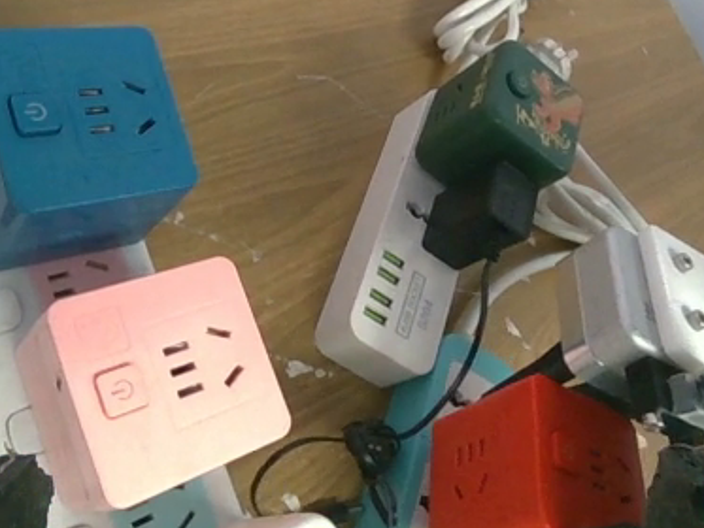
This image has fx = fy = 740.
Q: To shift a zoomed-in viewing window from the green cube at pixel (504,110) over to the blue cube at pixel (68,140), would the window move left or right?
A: left
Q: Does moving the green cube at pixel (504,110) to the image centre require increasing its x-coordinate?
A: no
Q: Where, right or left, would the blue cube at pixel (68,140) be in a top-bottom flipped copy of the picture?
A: left
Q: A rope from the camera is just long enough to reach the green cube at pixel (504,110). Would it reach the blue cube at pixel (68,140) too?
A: yes
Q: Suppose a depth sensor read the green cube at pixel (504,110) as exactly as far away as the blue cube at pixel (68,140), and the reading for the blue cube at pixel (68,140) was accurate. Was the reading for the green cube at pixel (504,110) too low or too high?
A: too low
